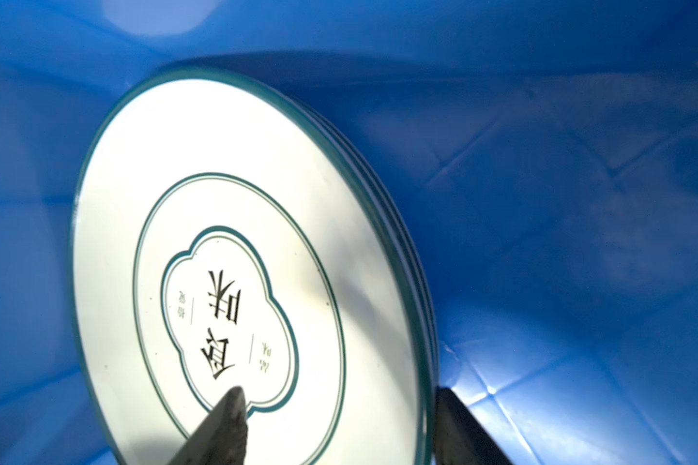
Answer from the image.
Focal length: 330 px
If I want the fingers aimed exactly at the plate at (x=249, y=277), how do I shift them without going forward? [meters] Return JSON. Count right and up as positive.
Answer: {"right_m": -0.037, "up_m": 0.005}
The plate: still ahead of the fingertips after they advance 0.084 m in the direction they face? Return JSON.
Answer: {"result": false}
